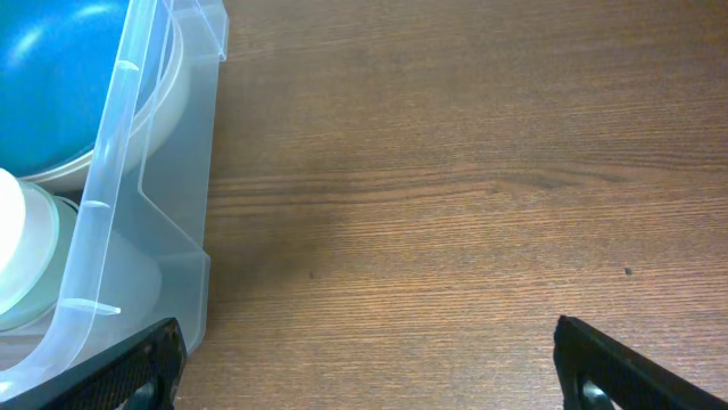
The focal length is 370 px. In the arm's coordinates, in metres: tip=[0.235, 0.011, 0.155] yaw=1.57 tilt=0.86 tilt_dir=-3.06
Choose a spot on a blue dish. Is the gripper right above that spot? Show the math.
Blue dish: at (59, 33)
Going straight down, the gripper lands at: (384, 361)
Error right in the image: about -0.296 m
Error up in the image: about 0.275 m
Image right, in the arm's axes = (cos(yaw), sin(yaw)) = (cos(1.57), sin(1.57)) = (0.001, 1.000)
Image up, in the arm's axes = (-sin(yaw), cos(yaw)) = (-1.000, 0.001)
Move = error right * image right + error up * image up = -0.296 * (0.001, 1.000) + 0.275 * (-1.000, 0.001) = (-0.275, -0.296) m
Goal = tip + move = (0.235, 0.011) + (-0.275, -0.296) = (-0.040, -0.285) m
Length of the move = sqrt((-0.275)^2 + (-0.296)^2) = 0.404 m
Lined up (within 0.02 m)? 0.404 >= 0.02, so no
